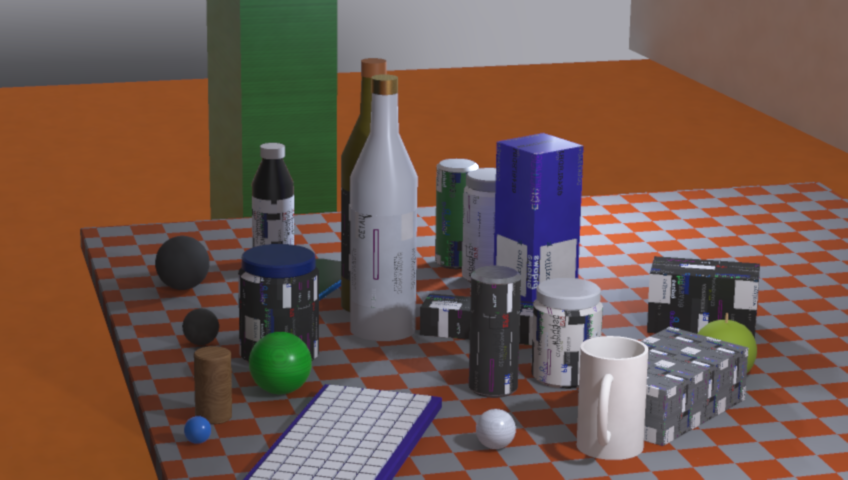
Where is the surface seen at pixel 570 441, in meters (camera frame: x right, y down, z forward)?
(0.148, 0.204, 2.017)

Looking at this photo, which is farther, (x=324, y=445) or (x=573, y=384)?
(x=573, y=384)

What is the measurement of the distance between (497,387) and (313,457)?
271 millimetres

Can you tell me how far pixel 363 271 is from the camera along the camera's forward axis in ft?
7.447

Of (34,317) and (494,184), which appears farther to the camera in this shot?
(34,317)

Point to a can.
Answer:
(450, 211)

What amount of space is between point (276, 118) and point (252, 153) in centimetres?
7.1

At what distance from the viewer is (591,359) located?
195.4 centimetres

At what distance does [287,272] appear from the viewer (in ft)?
7.094

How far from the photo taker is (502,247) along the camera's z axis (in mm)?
2344

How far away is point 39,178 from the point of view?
549.2 centimetres

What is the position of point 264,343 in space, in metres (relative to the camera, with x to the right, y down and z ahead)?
(-0.169, 0.109, 2.103)

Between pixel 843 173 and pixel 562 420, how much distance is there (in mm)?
3756

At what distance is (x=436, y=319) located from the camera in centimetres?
229.6

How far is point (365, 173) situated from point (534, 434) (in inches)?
15.22

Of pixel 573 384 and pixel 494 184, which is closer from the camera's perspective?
pixel 573 384

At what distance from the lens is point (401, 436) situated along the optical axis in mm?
1981

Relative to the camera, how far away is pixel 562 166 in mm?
2293
